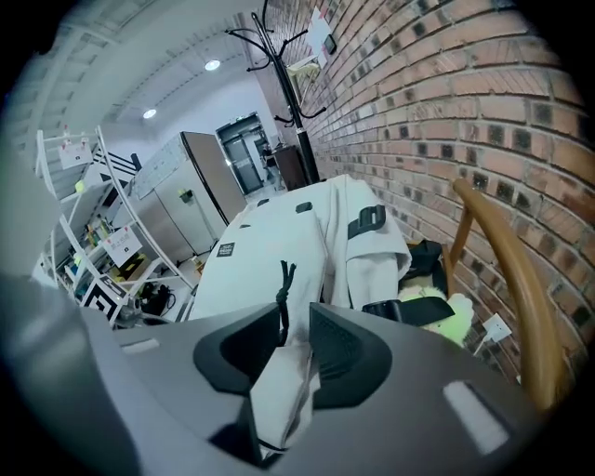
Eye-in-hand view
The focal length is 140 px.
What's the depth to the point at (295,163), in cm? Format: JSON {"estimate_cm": 250.0}
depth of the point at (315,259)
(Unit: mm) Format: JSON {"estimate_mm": 153}
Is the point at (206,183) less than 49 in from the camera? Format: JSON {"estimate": false}
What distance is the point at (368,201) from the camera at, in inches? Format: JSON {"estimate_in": 6.7}
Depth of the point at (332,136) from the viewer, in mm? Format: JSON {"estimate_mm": 937}
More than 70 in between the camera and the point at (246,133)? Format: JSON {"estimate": true}
